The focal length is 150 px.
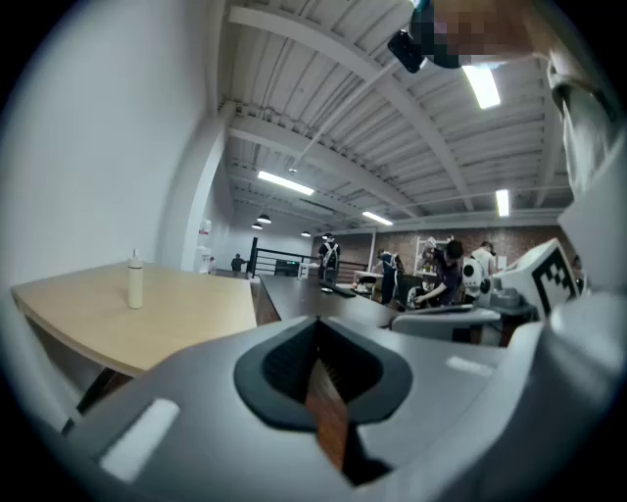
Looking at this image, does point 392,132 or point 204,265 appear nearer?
point 392,132

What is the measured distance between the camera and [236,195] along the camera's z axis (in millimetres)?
4619

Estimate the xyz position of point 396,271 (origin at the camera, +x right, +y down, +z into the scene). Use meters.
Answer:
(1.829, 0.603, 2.960)

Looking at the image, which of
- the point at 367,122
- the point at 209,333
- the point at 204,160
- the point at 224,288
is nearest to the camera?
the point at 209,333

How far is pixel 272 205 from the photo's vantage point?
4930mm

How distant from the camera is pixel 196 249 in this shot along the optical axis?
1.802m

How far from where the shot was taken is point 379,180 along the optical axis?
287.2cm

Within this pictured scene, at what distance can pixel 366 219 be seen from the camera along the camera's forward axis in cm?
481.3

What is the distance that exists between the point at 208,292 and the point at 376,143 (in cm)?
273.5

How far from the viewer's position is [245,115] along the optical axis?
1.654m

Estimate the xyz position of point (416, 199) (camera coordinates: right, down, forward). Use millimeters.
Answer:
(2715, -1160, 3306)

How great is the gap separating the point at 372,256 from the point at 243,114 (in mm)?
5054

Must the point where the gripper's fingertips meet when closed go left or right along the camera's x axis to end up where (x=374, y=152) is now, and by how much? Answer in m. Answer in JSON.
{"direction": "right", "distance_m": 1.042}

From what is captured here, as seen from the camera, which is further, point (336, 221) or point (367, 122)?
point (336, 221)

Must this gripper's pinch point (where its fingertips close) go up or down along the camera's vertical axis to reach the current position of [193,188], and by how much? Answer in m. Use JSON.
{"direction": "up", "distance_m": 0.660}

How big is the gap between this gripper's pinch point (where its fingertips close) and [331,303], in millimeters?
880

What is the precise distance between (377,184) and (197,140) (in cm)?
315.1

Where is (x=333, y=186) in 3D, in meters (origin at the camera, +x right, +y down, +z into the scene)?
(0.539, -1.508, 3.721)

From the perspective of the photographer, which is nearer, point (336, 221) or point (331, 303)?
point (331, 303)

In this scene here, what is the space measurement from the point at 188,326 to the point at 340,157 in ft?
9.464

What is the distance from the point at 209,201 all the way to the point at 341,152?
2.756 m

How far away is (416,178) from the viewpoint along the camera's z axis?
2.514 meters

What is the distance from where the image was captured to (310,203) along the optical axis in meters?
4.453

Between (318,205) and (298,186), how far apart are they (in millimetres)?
1824

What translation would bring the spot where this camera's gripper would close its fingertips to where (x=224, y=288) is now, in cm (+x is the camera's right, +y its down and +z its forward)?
(-54.9, 22.3, 69.2)

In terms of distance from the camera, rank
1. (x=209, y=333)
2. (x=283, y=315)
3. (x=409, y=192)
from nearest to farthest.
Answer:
1. (x=209, y=333)
2. (x=283, y=315)
3. (x=409, y=192)

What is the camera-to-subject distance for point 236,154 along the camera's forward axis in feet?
9.004
